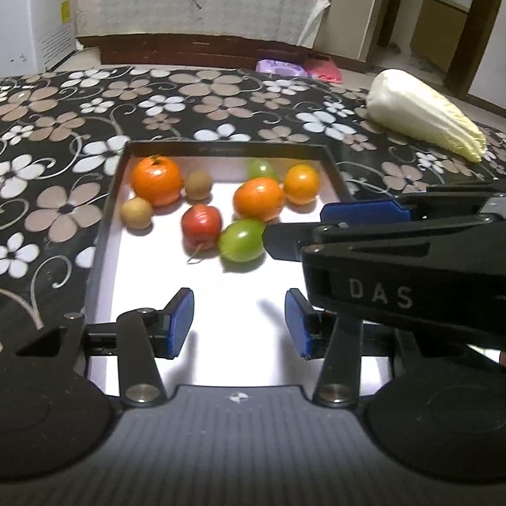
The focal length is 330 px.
Of the pair the smaller orange fruit at (x=302, y=180) and the red fruit at (x=200, y=222), the one farther out is the smaller orange fruit.
The red fruit at (x=200, y=222) is approximately 2.8 centimetres in width.
The direct distance between the red fruit at (x=200, y=222) and the smaller orange fruit at (x=302, y=180) works out to 9.7 centimetres.
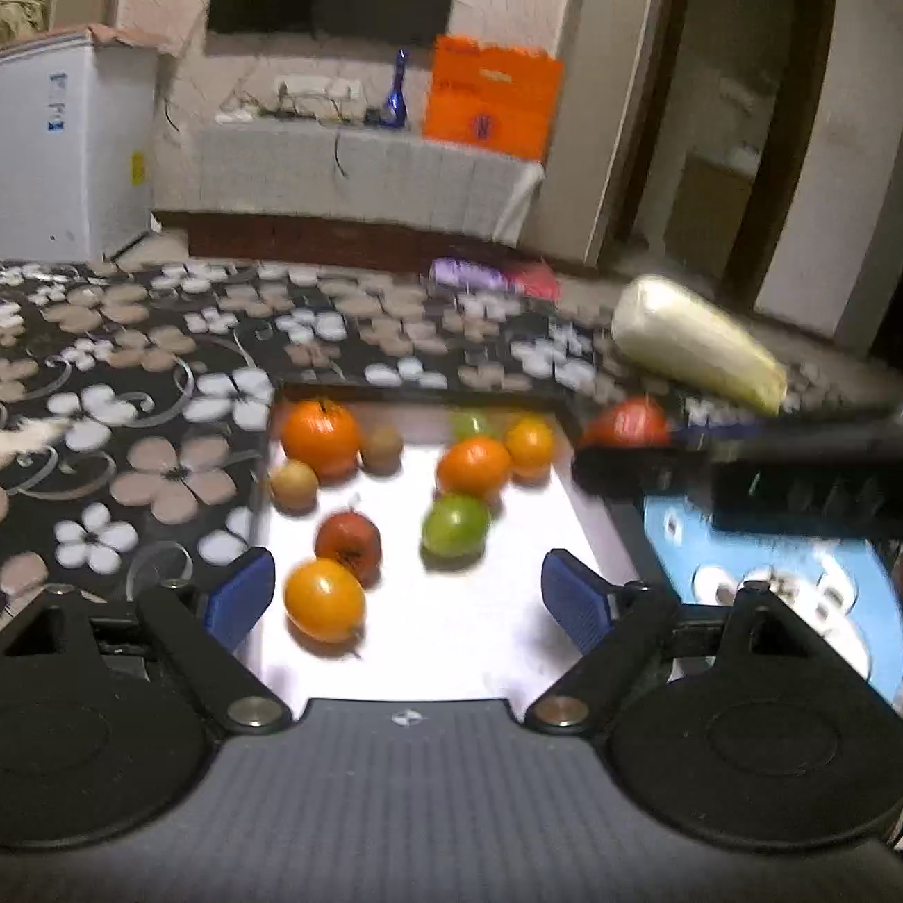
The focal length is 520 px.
The green fruit at (x=454, y=528) is approximately 3.1 centimetres in width.
The direct distance between the large orange at (x=478, y=465) and the green fruit at (x=454, y=528) works out to 3.8 centimetres.
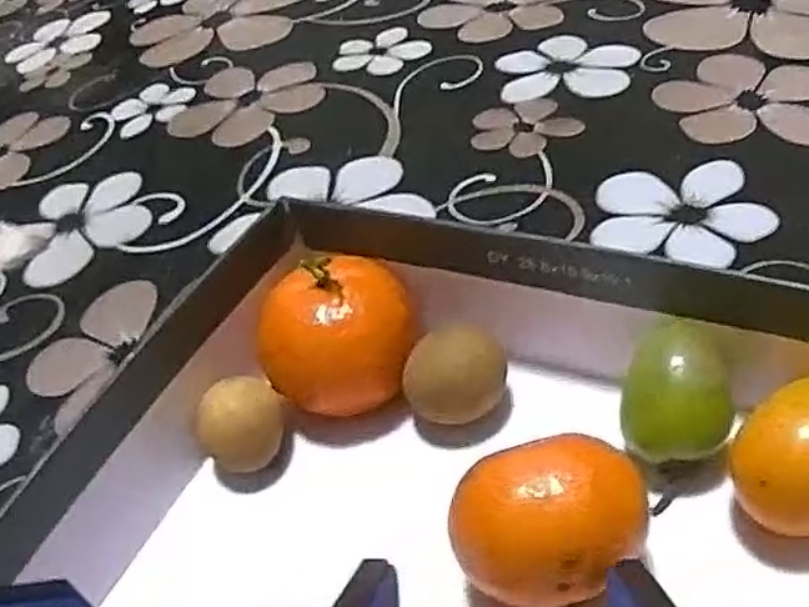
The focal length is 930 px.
The direct distance between the green fruit at (x=676, y=414) and the smaller orange at (x=808, y=458) works out to 3.3 centimetres.
